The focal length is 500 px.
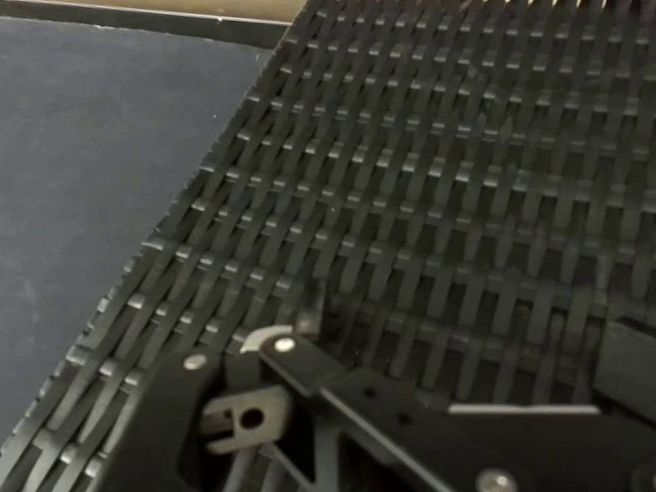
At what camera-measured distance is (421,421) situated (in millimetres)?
84

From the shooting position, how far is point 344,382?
9.5cm

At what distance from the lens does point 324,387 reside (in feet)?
0.31

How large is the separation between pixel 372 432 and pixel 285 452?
1.52 inches

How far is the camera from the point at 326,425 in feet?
0.31

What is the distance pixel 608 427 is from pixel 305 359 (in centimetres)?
6.2

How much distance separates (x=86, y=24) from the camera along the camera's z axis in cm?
39.4

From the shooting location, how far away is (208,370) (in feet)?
0.35

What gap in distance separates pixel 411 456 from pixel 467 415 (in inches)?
0.98

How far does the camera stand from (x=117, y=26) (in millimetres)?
382

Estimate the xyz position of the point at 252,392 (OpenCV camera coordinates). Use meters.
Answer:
(-0.016, 0.032, 0.112)

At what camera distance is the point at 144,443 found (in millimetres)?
88

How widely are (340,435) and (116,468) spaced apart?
37 millimetres

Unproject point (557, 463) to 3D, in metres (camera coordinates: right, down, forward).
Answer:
(0.038, 0.036, 0.081)

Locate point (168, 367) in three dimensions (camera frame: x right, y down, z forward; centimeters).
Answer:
(-3.3, 2.6, 10.8)

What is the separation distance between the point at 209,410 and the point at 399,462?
42 millimetres

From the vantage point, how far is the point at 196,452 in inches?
3.47
